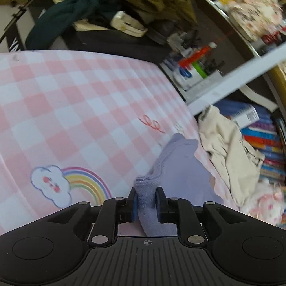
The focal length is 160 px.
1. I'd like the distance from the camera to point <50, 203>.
0.111 m.
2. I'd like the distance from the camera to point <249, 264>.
0.036 m.
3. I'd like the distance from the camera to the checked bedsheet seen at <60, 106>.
0.162 m.
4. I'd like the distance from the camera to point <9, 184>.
0.092 m.
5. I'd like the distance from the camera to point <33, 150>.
0.120 m.
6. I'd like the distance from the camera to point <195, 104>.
0.477 m.
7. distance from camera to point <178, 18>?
0.341 m.
